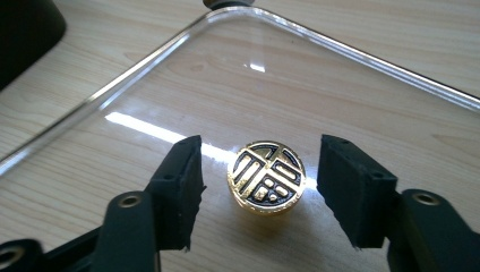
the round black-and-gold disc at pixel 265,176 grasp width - 32 millimeters.
